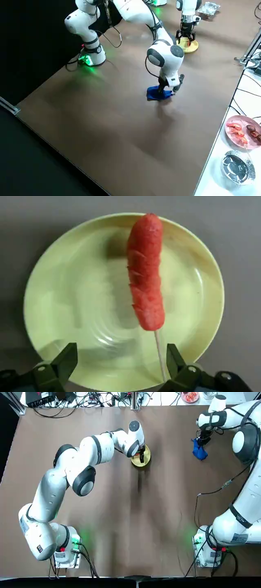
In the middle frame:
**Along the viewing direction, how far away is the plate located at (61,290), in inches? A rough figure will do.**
6 inches.

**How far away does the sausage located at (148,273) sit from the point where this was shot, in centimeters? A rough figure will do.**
12 centimeters.

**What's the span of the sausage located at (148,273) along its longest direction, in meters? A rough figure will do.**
0.09 meters.

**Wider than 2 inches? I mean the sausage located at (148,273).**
No.

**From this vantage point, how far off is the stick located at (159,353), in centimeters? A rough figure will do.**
18 centimeters.

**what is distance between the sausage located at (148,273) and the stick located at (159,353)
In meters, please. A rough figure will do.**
0.10 meters.

